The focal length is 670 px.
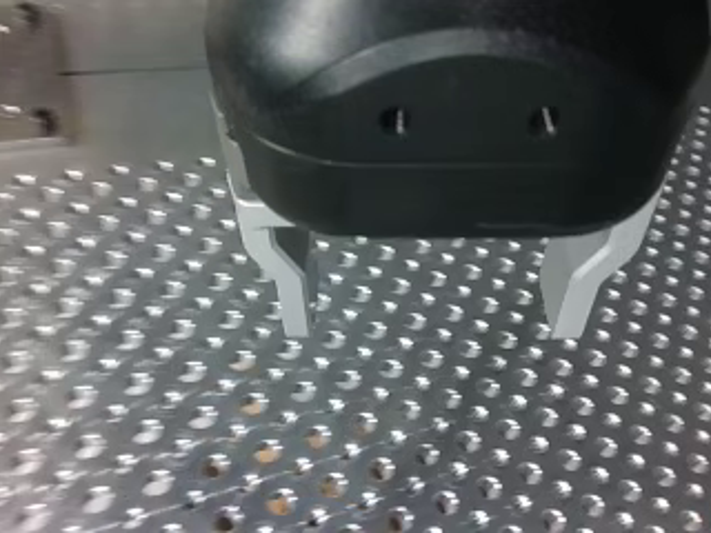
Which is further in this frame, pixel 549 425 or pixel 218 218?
pixel 218 218

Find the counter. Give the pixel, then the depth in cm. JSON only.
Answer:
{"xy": [72, 334], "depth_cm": 27.0}

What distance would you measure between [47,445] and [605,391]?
23.3 cm

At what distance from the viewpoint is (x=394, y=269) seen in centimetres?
32.2

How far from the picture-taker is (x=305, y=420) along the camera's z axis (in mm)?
268

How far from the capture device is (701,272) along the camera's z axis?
14.40 inches

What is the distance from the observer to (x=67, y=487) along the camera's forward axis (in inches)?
9.31

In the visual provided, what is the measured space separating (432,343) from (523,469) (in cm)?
6.6

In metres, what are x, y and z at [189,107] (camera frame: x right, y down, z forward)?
(-0.086, -0.082, 0.358)

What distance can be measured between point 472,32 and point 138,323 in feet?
0.78

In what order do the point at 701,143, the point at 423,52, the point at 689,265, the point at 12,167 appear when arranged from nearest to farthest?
the point at 423,52 < the point at 12,167 < the point at 689,265 < the point at 701,143

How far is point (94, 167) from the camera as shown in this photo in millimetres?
322

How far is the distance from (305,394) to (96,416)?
7.8 cm

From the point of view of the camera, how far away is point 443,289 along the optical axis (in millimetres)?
321

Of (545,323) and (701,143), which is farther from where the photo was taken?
(701,143)

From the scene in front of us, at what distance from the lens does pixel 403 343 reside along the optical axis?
300 mm

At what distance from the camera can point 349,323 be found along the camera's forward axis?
299 mm

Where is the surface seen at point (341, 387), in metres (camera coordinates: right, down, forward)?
(-0.006, 0.051, 0.280)
